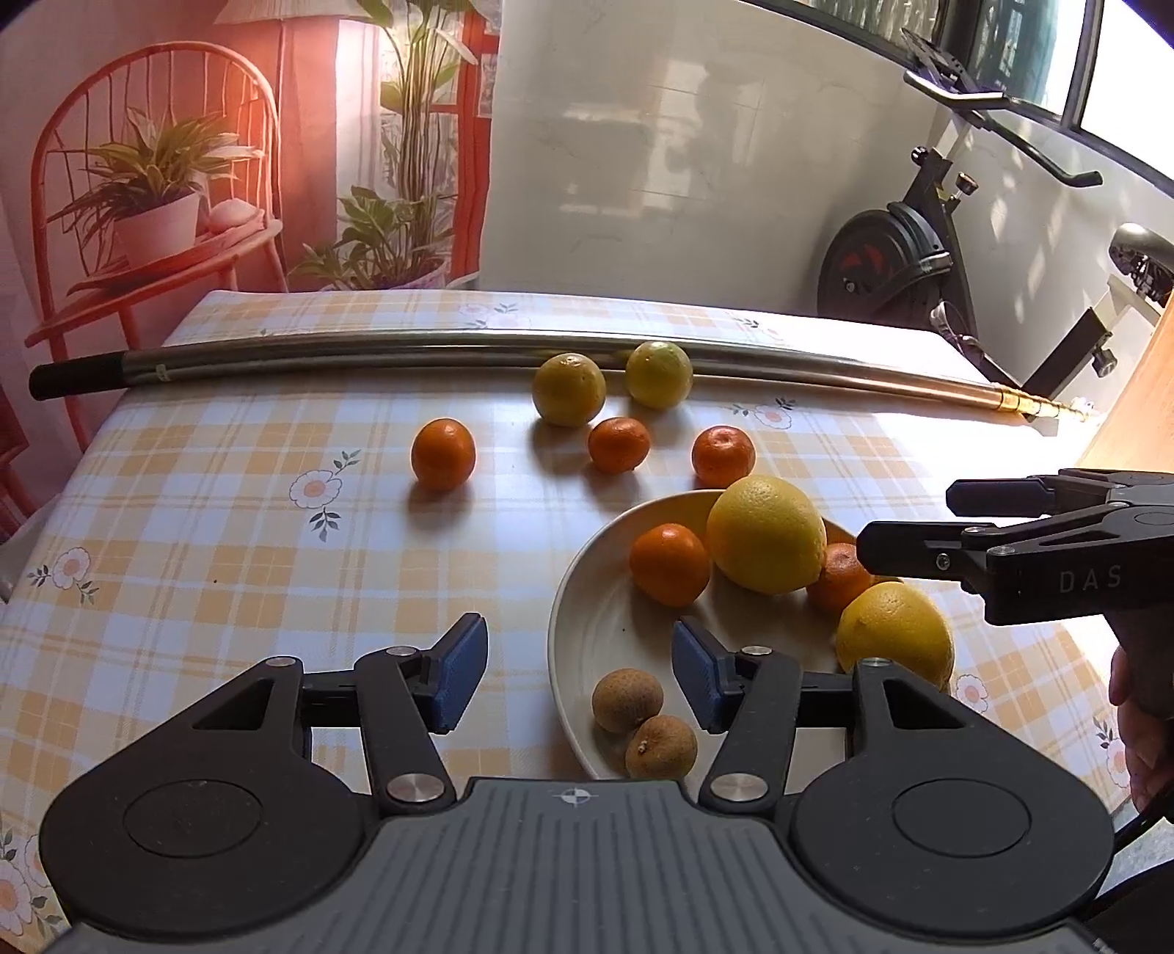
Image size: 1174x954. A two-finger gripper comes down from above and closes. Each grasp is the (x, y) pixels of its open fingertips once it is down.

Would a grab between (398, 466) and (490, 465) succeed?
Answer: Yes

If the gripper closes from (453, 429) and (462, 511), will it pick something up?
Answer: Yes

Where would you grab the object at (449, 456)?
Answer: [[395, 471], [492, 465]]

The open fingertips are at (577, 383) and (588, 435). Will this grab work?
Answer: Yes

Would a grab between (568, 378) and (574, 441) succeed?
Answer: Yes

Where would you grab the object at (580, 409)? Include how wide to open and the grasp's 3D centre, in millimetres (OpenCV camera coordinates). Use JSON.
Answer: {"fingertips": [[523, 404], [610, 409]], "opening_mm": 55, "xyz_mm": [-6, -56, 341]}

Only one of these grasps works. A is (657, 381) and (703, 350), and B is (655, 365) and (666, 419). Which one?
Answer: B

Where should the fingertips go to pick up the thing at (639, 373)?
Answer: [[615, 382], [694, 394]]

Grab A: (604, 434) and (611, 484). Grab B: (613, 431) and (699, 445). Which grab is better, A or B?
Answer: A

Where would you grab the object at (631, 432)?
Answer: [[570, 448], [660, 462]]

